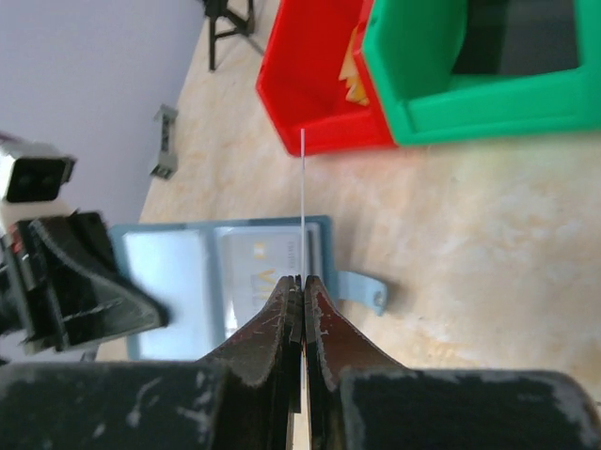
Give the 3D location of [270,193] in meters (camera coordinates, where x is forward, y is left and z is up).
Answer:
(0.420, 0.031, 0.033)

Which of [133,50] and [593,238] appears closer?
[593,238]

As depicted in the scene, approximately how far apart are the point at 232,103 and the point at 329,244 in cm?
34.1

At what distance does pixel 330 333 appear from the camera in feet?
0.295

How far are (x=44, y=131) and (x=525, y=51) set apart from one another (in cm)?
68.1

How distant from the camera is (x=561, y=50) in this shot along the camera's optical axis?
0.220 meters

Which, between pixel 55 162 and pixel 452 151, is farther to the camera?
pixel 55 162

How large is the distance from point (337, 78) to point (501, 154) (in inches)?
7.21

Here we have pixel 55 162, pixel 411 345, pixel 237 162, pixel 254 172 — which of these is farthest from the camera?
pixel 237 162

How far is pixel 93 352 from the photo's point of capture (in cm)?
69.0

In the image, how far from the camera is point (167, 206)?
629mm

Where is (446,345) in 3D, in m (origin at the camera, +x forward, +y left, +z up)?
(0.235, -0.086, -0.071)

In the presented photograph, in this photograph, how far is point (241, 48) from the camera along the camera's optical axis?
57.8cm

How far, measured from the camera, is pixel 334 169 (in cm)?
35.4

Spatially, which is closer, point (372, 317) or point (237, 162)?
point (372, 317)

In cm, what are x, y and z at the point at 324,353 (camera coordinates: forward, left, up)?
(7.8, -0.5, -2.5)

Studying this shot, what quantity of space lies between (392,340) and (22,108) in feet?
2.167

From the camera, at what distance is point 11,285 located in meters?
0.298

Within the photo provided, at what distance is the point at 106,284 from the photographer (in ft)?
0.946

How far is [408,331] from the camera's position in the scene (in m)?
0.257

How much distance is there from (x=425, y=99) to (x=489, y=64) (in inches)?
2.35

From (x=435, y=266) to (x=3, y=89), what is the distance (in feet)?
2.230

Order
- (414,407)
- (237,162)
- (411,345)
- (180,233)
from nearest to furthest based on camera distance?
(414,407) → (411,345) → (180,233) → (237,162)
